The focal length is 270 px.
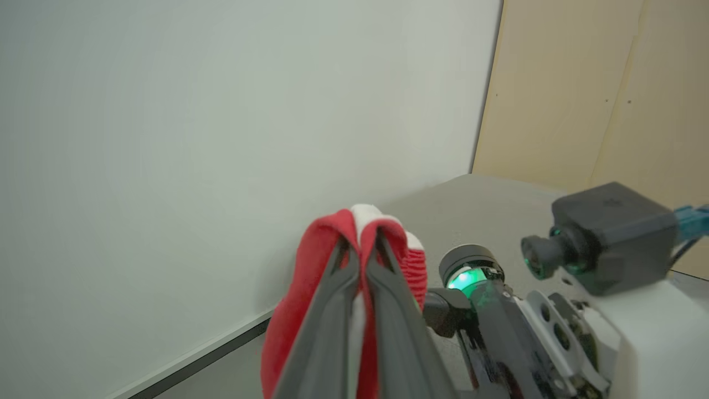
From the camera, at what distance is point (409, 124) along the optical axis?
1.08 m

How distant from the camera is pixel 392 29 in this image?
0.85 meters

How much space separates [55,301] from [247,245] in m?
0.35

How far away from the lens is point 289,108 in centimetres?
67.2

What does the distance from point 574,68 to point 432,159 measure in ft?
2.69

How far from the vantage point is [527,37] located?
1.35m

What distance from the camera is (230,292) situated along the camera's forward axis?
68.5 cm

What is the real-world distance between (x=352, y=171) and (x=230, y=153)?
41.3 cm

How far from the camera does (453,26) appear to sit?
44.69 inches

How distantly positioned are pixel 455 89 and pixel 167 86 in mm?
1228

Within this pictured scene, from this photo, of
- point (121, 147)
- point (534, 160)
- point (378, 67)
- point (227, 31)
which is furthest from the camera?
point (534, 160)

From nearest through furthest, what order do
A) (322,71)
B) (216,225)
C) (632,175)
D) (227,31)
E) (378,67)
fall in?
1. (227,31)
2. (216,225)
3. (322,71)
4. (378,67)
5. (632,175)

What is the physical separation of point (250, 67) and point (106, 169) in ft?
1.10

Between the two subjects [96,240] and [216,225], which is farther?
[216,225]

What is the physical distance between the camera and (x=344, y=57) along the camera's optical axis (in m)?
0.75

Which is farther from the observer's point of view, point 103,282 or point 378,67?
point 378,67

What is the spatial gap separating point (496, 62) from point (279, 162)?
56.71 inches

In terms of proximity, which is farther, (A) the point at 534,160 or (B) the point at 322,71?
(A) the point at 534,160

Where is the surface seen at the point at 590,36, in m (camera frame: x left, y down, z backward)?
(-1.102, -0.817, -1.191)

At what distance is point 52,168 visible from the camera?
0.39 metres

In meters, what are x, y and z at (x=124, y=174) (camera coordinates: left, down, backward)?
(0.406, -0.065, -0.464)

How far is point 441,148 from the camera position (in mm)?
1359

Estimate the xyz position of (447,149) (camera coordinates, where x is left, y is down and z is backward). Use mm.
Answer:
(-491, -324, -1412)
